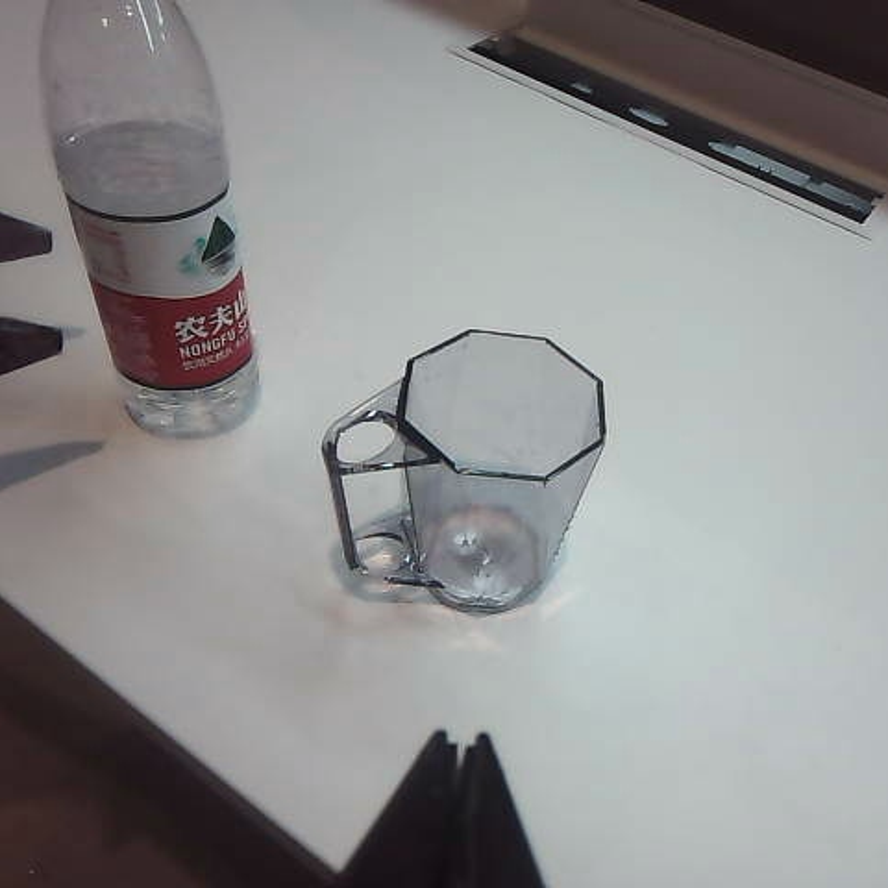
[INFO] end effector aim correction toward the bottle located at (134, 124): left: 141 mm / up: 20 mm
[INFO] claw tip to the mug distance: 265 mm
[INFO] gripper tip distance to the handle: 209 mm
